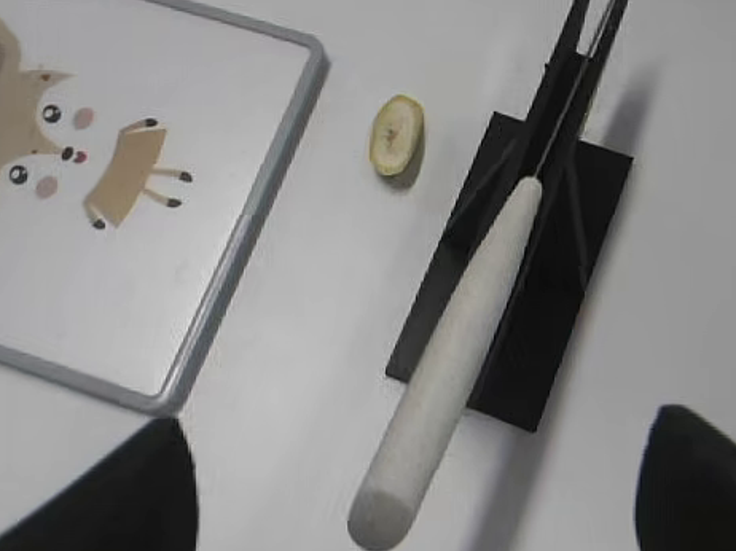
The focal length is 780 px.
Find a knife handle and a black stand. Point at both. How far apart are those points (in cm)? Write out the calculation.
Knife handle: at (416, 438), depth ≈ 22.9 cm
Black stand: at (555, 293), depth ≈ 39.6 cm
Offset across the image ≈ 8.2 cm
Depth offset = 39.6 − 22.9 = 16.7 cm
Straight-line distance = √(offset across the image² + depth offset²) = √(8.2² + 16.7²) = 18.6 cm
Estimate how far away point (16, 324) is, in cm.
39.5
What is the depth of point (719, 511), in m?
0.094
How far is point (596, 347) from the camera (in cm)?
39.3
